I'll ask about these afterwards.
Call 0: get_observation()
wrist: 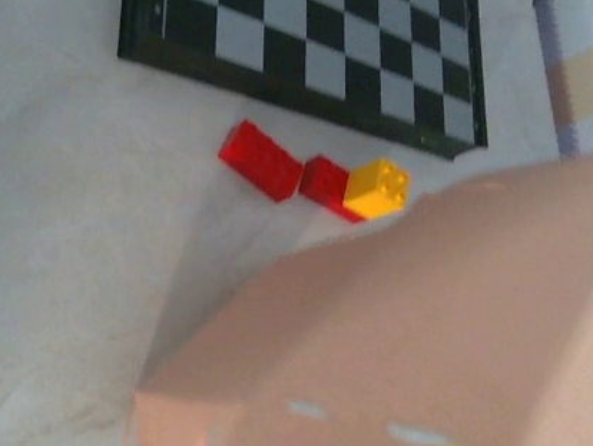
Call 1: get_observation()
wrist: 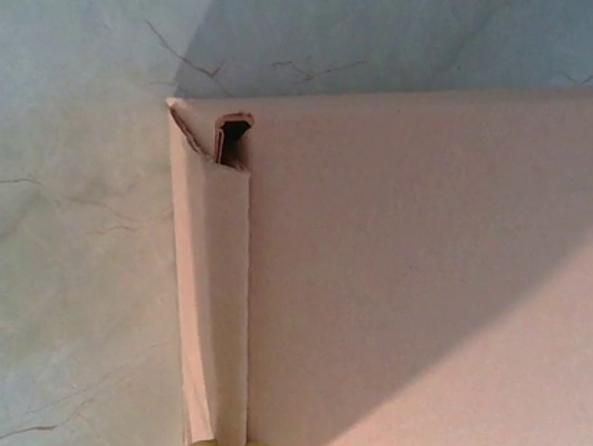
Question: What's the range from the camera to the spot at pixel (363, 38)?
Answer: About 5.1 inches from the camera.

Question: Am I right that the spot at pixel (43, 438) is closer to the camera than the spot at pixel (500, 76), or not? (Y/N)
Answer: Y

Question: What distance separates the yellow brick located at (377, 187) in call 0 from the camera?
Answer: The depth is 17.5 inches.

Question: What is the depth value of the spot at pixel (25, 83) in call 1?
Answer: I'd estimate 3.3 inches.

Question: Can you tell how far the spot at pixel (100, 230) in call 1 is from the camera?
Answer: The depth is 3.9 inches.

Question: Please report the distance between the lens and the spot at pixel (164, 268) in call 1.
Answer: About 4.4 inches from the camera.

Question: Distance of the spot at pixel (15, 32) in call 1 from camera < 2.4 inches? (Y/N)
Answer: N

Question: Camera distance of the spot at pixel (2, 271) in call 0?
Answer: Maybe 12.6 inches.

